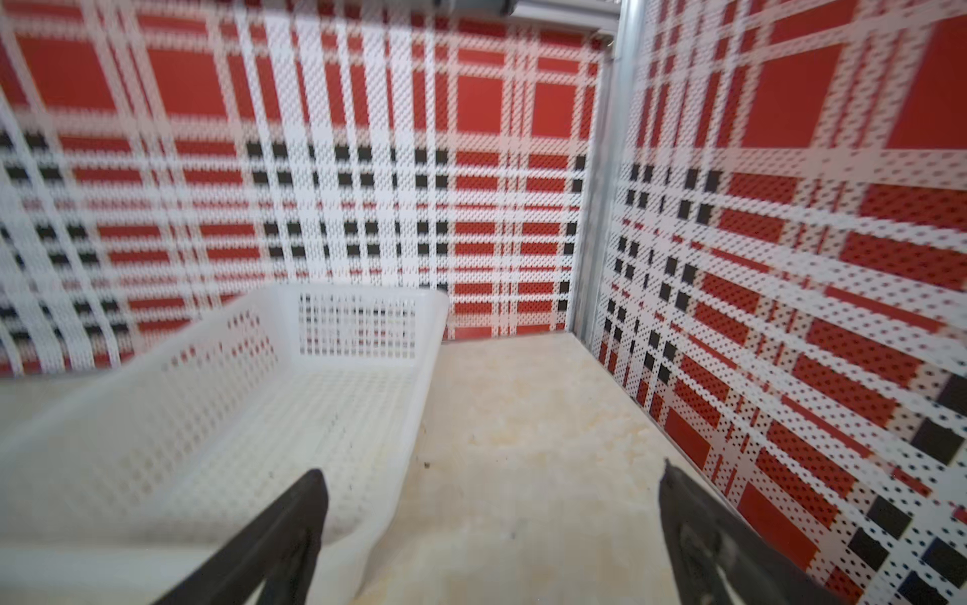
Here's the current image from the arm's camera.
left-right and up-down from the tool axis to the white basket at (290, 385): 257 millimetres left, 203 millimetres down
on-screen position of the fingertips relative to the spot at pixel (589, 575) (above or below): above
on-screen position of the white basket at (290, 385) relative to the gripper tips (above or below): above
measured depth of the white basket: 439 millimetres
